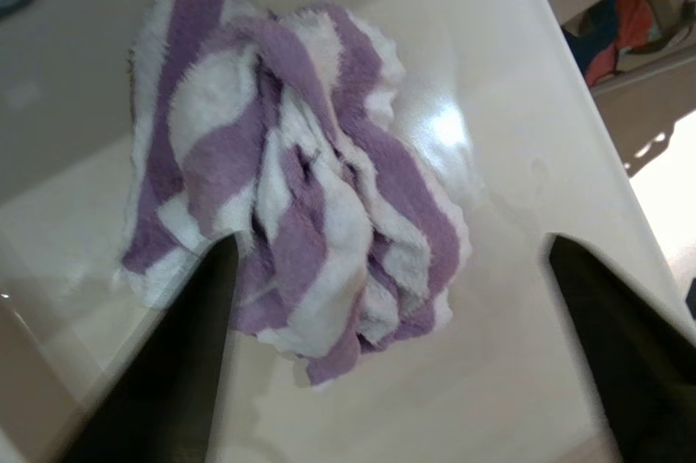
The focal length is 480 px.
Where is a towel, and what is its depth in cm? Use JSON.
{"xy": [271, 160], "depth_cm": 19.8}
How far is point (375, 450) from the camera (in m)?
0.312
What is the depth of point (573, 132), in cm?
30.6
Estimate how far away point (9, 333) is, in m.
0.268
